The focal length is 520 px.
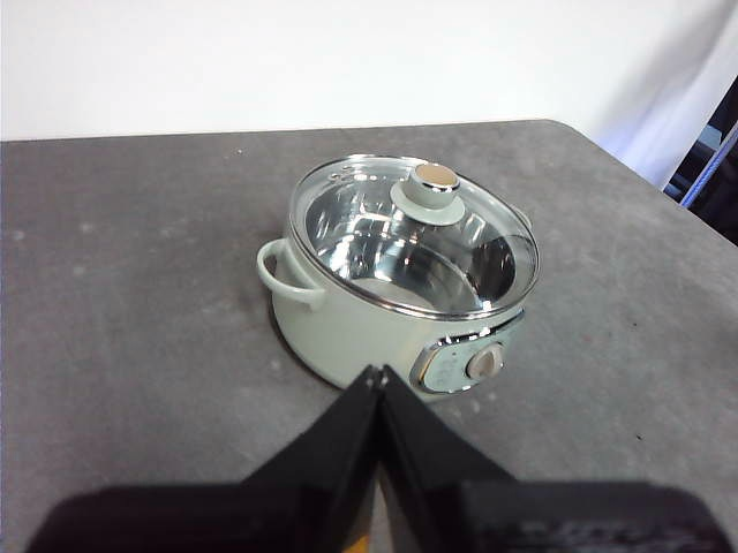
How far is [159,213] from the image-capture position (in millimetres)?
628

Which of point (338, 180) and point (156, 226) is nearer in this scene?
point (338, 180)

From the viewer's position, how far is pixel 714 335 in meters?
0.694

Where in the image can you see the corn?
(355, 547)

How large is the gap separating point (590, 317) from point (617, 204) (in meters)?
0.339

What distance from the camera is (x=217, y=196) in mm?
678

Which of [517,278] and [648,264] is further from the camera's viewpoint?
[648,264]

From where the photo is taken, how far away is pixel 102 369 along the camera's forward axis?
458 millimetres

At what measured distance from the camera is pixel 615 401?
568mm

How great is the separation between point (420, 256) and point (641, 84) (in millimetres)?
995

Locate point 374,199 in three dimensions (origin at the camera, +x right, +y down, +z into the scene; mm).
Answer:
(-4, -82, 553)

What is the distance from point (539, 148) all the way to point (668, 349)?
506mm

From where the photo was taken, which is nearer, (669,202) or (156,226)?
(156,226)

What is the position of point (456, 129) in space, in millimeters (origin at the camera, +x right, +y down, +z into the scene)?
(150, -283, 1003)

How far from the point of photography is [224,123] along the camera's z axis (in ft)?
2.630

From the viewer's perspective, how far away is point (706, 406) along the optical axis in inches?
23.40

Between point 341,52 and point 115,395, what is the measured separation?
1.992 ft

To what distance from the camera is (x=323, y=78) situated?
833mm
